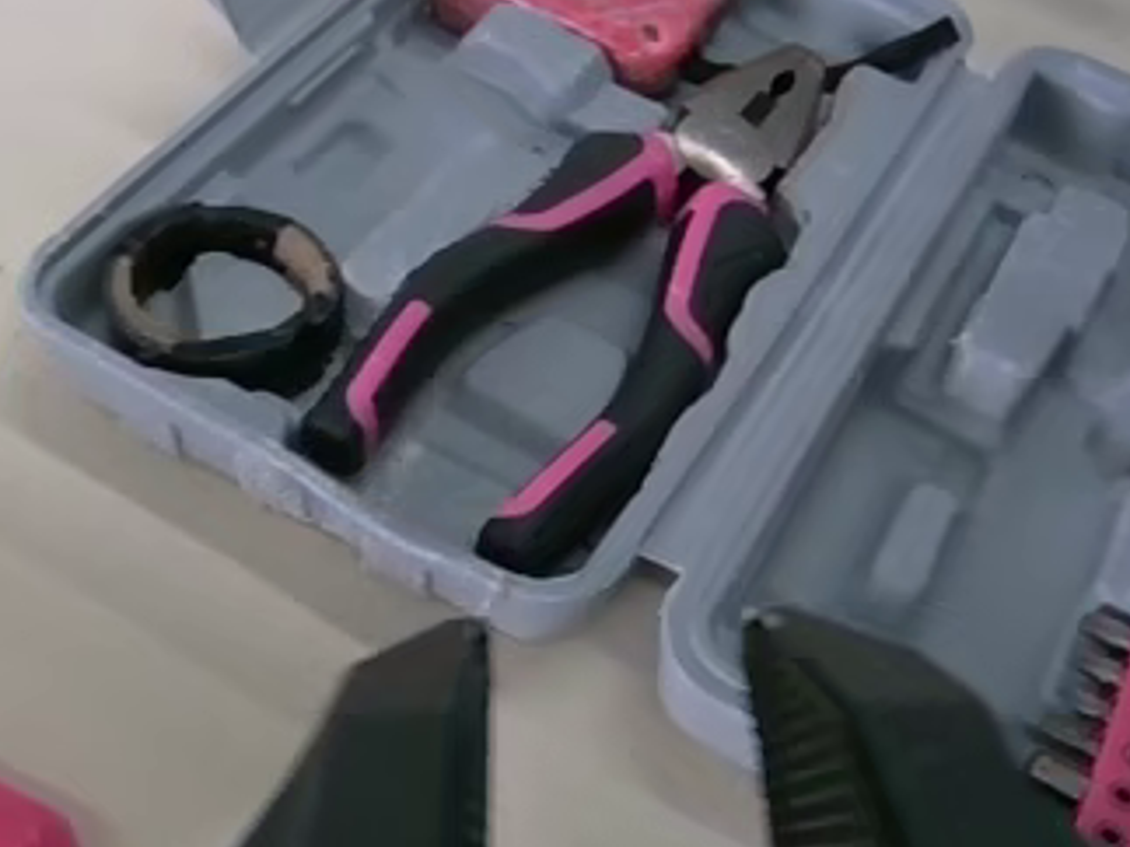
To set a sponge in the opposite half of the image from the grey plastic tool case at (911, 456), should the robot put it in the left or right half?

Left.

To centre the black tape roll in the frame, would a right or left pan of the camera help?

Left.

